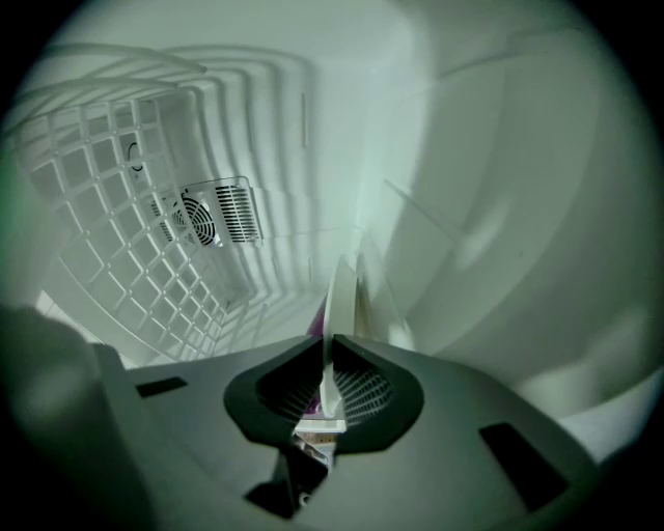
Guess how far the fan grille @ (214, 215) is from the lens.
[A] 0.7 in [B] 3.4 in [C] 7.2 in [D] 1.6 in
C
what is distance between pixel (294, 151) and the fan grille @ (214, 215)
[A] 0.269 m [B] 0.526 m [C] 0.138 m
C
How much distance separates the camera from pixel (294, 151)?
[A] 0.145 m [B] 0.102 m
A
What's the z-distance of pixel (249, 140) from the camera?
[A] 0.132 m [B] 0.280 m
A
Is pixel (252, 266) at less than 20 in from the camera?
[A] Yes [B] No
A
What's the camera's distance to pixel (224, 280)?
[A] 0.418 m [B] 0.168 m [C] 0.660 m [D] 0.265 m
D
